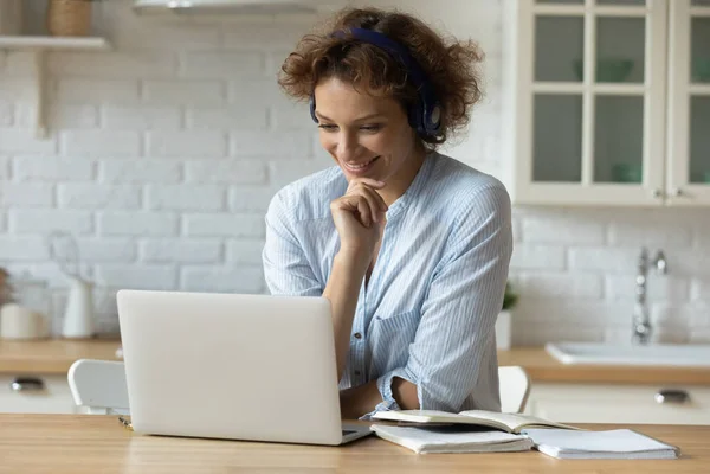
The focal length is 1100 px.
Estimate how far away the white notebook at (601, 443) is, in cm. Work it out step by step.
Edge pixels: (534, 446), (677, 447)
Actual size ≈ 21.8 cm
Size in the image = √((677 − 534)² + (447 − 446)²) = 143 px
Distance from the camera = focal length × actual size / size in the image = 1100 × 21.8 / 143 = 167.7 cm
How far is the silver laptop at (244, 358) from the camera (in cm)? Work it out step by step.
Edge pixels: (131, 422), (371, 431)
Actual size ≈ 36.6 cm
Size in the image = √((371 − 131)² + (431 − 422)²) = 240 px
Distance from the camera = focal length × actual size / size in the image = 1100 × 36.6 / 240 = 167.8 cm
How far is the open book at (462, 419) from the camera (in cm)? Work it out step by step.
Edge pixels: (375, 412), (575, 427)
Actual size ≈ 32.1 cm
Size in the image = √((575 − 375)² + (427 − 412)²) = 201 px
Distance from the camera = focal length × actual size / size in the image = 1100 × 32.1 / 201 = 175.7 cm
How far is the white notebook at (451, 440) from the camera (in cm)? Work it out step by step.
Edge pixels: (378, 436), (532, 440)
Actual size ≈ 23.6 cm
Size in the image = √((532 − 378)² + (440 − 436)²) = 154 px
Distance from the camera = focal length × actual size / size in the image = 1100 × 23.6 / 154 = 168.6 cm
